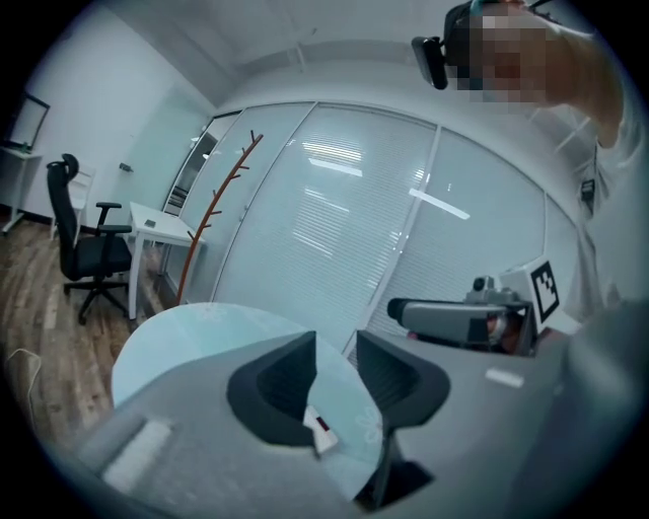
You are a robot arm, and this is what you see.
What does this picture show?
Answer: A fisheye view of an office with a gripper's dark jaws over a round table, frosted glass panels behind, and a person with a blurred face at the upper right.
Camera distance of the coat stand seen at [214, 202], in centimeters? Return JSON.
Answer: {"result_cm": 90}
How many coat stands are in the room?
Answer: One
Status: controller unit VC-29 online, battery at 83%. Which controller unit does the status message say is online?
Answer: VC-29
